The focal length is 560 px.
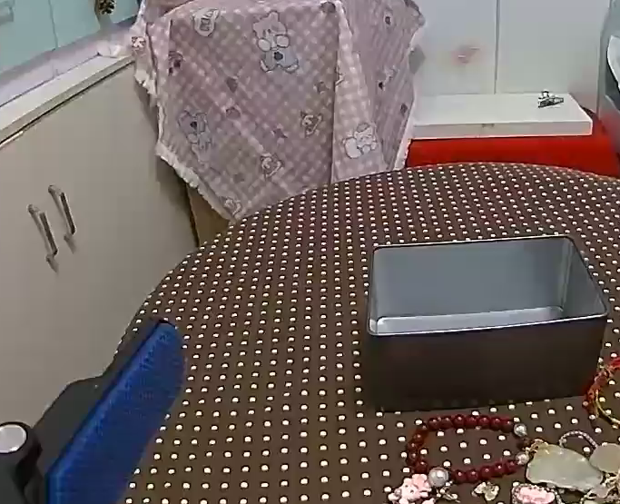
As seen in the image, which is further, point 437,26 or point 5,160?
point 437,26

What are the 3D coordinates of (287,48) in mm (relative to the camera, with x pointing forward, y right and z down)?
(1105, -55, -414)

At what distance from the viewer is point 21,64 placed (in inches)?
35.33

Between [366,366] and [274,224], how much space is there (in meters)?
0.22

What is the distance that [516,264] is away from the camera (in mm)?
374

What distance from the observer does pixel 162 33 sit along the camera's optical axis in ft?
3.69

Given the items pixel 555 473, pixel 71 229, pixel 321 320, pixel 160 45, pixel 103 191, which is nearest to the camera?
pixel 555 473

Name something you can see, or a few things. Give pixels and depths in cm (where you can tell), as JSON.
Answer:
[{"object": "empty grey metal box", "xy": [481, 323]}, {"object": "cloth-covered stand", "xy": [281, 92], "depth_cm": 115.2}, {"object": "dark red bead bracelet", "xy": [463, 446]}, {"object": "red cord bracelet", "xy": [613, 387]}, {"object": "red stool", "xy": [508, 151]}]

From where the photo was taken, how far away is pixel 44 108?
2.805 ft

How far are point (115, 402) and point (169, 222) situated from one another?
1.26 metres

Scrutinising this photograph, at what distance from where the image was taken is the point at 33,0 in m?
0.89

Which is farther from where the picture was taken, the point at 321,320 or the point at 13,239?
the point at 13,239

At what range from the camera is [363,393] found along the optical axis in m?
0.36

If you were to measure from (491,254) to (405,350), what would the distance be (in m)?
0.11

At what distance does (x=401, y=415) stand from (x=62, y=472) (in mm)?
288

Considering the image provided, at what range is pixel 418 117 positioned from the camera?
64.48 inches

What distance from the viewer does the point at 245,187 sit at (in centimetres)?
127.6

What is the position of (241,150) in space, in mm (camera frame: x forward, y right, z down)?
(1239, -155, -223)
